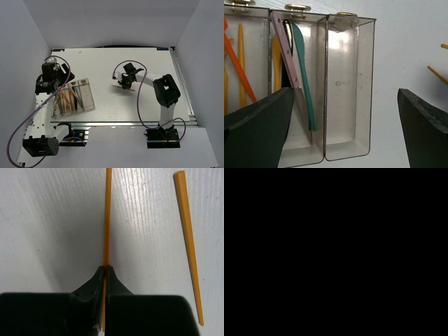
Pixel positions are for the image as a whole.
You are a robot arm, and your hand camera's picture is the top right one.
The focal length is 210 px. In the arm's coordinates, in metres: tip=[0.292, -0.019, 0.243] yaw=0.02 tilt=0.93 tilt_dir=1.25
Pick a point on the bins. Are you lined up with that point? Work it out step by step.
Bins: pixel (348, 94)
Where the gripper would land, going straight down: (298, 77)
Offset right in the picture ~ 0.099 m
Offset up in the picture ~ -0.037 m
Picture right, in the arm's axes = (cos(yaw), sin(yaw)) = (cos(0.02), sin(0.02)) = (1.000, 0.020)
Picture up, in the arm's axes = (-sin(yaw), cos(yaw)) = (-0.020, 1.000)
Move = offset right * picture right + offset up * picture up = 0.099 * (1.000, 0.020) + (-0.037) * (-0.020, 1.000) = (0.100, -0.035) m
Target = tip + move = (0.292, -0.019) + (0.100, -0.035) = (0.392, -0.054) m
Length of the move = sqrt(0.100**2 + (-0.035)**2) = 0.106 m
Lined up (within 0.02 m)? 0.106 >= 0.02, so no
